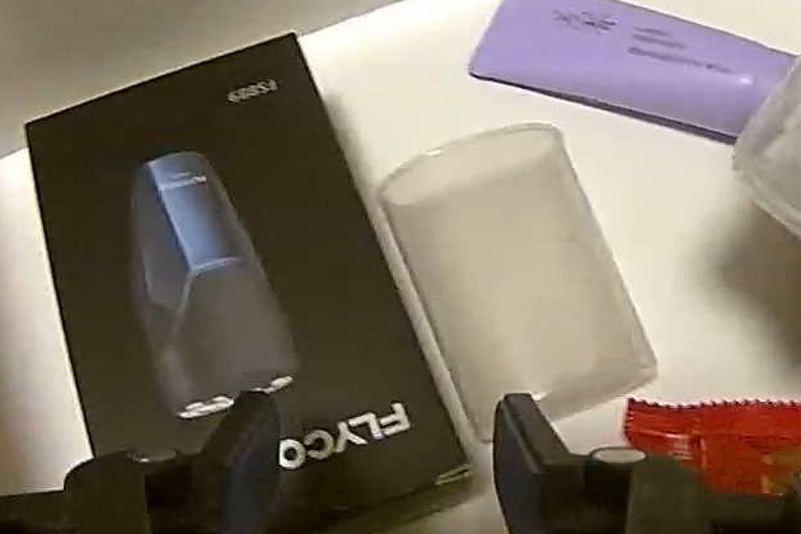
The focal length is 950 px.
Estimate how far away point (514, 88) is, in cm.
29.8
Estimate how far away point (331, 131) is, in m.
0.239
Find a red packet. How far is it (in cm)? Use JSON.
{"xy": [738, 444], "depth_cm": 20.9}
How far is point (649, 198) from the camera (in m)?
0.276
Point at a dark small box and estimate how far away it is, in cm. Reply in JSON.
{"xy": [215, 254], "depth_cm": 22.1}
